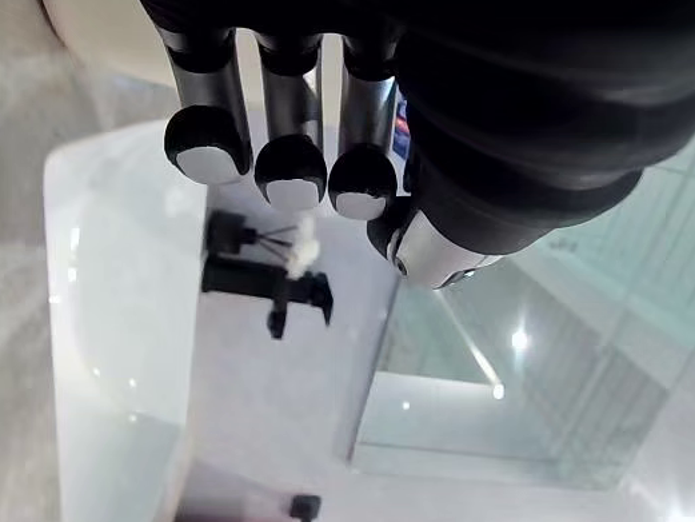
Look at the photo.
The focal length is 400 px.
camera-to-surface at 384,242 distance (mm):
114
depth at the surface at 292,82 (mm):
100
measured depth of the surface at 492,222 (mm):
70
